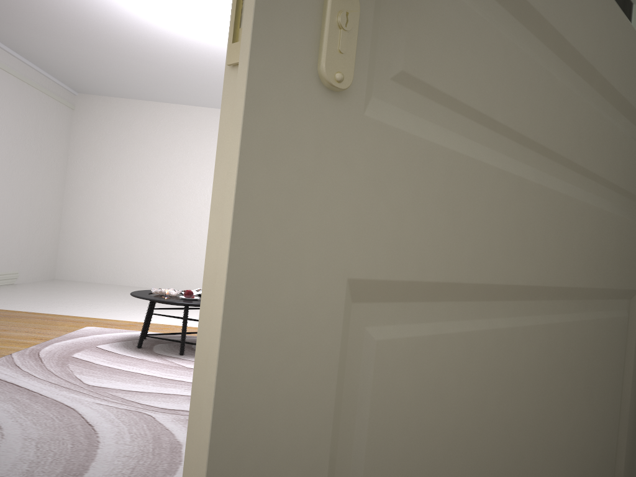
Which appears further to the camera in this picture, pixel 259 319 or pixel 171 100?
pixel 171 100

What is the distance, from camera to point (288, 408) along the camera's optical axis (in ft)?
1.23

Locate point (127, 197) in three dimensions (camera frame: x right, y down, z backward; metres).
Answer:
(-3.67, -0.71, -9.48)

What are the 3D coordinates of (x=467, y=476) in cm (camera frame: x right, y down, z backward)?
(14, 25, -59)

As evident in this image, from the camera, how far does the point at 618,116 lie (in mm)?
926

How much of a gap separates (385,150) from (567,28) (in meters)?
0.42

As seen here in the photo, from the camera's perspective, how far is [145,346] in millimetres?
4595

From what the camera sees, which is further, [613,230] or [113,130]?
[113,130]

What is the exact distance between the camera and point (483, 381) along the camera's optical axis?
23.7 inches

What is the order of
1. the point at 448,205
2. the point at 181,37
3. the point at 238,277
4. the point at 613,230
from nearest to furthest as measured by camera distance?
the point at 238,277, the point at 448,205, the point at 613,230, the point at 181,37

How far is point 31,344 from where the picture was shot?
14.2ft

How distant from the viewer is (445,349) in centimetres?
54

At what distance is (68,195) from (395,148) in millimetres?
10172

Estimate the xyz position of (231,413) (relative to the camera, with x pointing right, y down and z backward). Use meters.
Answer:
(-0.07, 0.11, -0.34)

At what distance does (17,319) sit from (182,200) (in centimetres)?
448

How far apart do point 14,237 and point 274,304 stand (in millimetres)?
8968

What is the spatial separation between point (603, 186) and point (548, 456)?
429mm

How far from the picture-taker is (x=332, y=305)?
1.32 feet

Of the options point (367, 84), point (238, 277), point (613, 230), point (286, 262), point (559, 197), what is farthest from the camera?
point (613, 230)

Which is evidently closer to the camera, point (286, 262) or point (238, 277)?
point (238, 277)

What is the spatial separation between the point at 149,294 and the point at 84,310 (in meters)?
2.07

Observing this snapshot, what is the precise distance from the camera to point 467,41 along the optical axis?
53 centimetres

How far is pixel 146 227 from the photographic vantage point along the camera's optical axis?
9500mm
